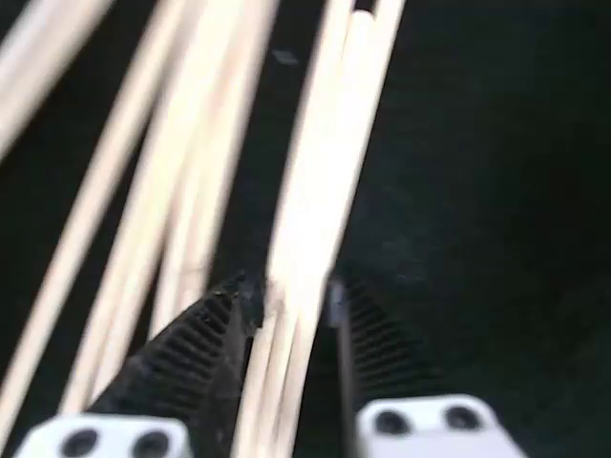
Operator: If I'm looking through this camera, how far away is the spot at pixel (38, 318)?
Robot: 12.8 centimetres, roughly.
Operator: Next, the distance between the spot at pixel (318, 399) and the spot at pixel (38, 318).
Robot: Somewhere around 8.7 centimetres.
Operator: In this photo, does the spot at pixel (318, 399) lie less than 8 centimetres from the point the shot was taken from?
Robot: no
